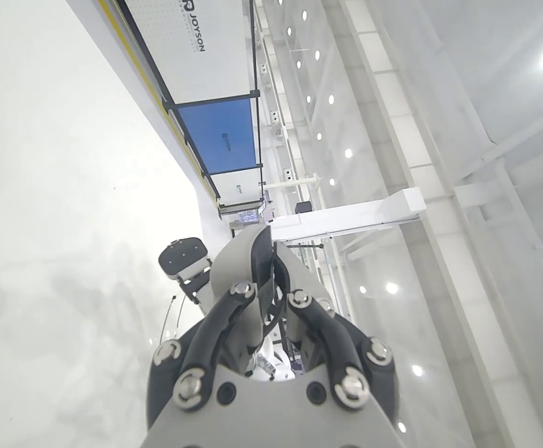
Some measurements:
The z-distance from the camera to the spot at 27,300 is 6.3 inches.
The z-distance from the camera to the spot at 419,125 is 128.1 inches.
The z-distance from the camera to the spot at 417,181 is 118.9 inches.
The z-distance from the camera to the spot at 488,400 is 97.0 inches.
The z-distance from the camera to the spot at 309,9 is 180.6 inches.
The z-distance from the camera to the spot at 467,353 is 107.9 inches.
